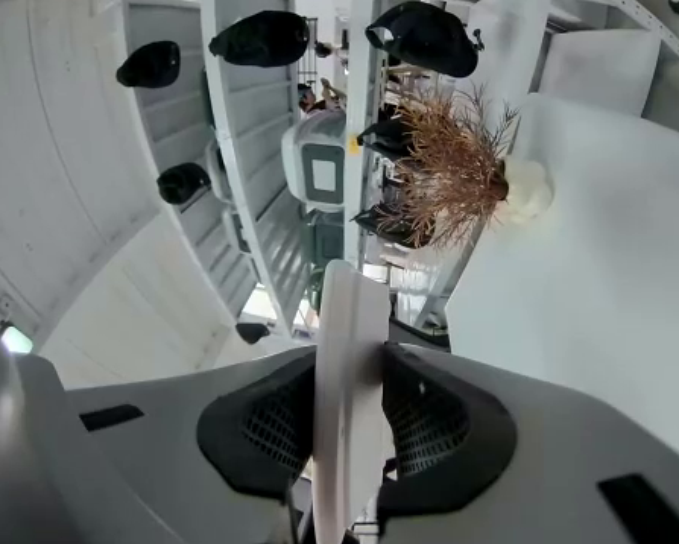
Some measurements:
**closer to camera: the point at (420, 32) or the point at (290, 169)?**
The point at (420, 32).

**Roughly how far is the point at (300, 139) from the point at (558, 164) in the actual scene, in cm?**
66.8 centimeters.

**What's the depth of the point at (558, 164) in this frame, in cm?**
22.9 centimeters.

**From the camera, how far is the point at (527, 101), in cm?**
27.3 centimeters.

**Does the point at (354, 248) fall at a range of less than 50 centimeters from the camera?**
Nope.

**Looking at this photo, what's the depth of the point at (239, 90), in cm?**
59.1 centimeters.

